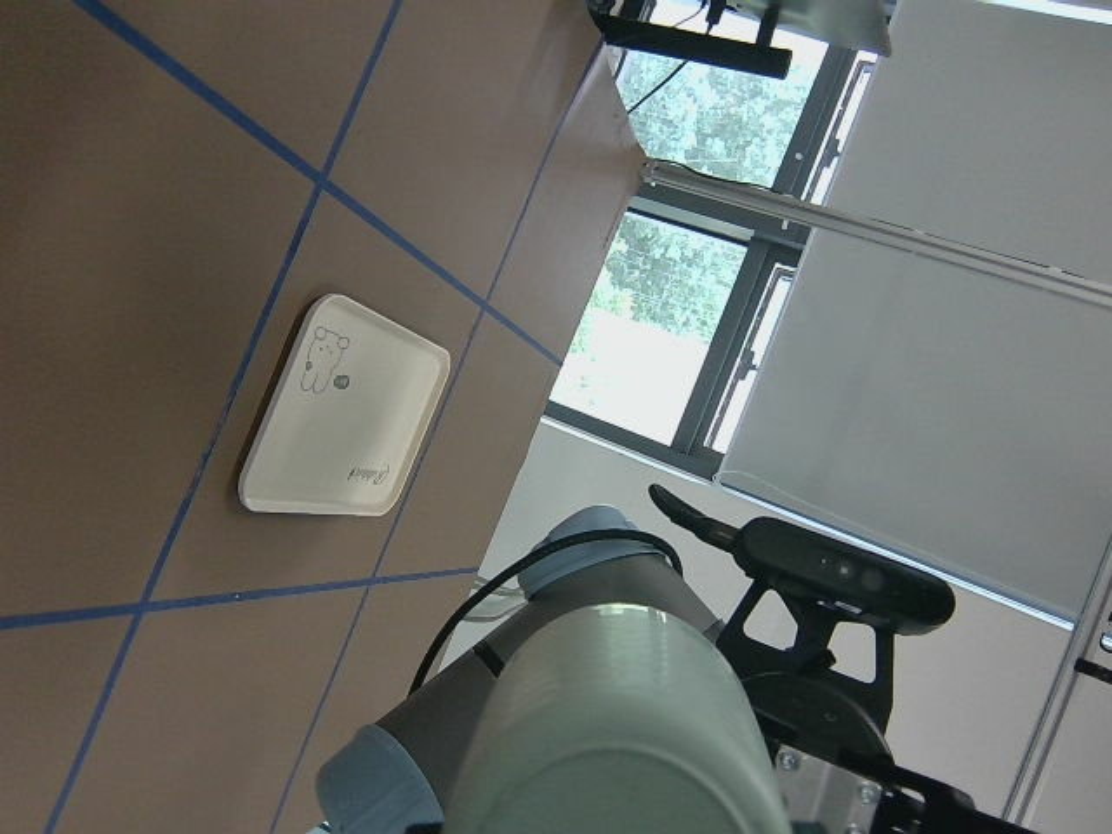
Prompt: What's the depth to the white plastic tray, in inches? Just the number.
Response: 34

